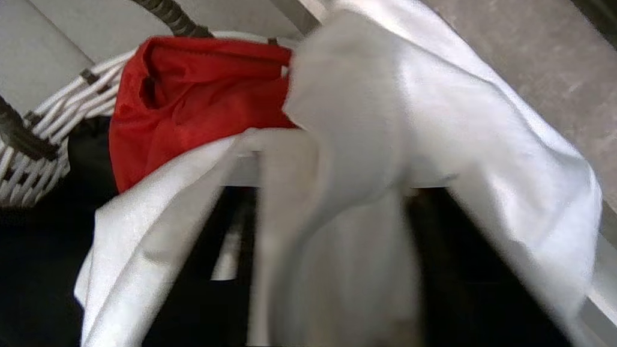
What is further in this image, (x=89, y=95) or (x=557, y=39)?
(x=557, y=39)

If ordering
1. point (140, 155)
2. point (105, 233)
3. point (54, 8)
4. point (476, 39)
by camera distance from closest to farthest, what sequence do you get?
point (105, 233) → point (140, 155) → point (476, 39) → point (54, 8)

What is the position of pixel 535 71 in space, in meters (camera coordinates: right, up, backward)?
(0.164, 0.074, -0.287)

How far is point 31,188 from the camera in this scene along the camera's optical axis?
0.23 m

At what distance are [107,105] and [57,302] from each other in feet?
0.36

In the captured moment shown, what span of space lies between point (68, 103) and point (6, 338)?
125 mm

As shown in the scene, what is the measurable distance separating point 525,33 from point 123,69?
0.887 ft

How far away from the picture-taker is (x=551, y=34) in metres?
0.29

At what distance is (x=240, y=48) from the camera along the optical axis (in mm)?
199

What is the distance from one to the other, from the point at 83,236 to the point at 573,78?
0.34 meters

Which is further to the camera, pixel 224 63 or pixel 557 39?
pixel 557 39

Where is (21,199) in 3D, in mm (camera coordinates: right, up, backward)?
(-170, -16, -228)

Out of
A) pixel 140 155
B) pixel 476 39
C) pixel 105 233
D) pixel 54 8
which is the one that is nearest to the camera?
pixel 105 233

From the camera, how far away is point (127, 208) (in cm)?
16.6

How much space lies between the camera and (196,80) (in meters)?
0.20

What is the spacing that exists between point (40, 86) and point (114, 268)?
46.9 centimetres

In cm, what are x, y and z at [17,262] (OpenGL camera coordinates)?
(-14.9, -4.5, -19.5)

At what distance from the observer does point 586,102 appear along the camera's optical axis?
290 millimetres

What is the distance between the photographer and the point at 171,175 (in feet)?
0.54

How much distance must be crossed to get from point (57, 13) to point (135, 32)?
10.5 cm

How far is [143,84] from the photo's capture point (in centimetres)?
20.2

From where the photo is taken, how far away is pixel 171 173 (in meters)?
0.16

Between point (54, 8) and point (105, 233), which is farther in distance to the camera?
point (54, 8)
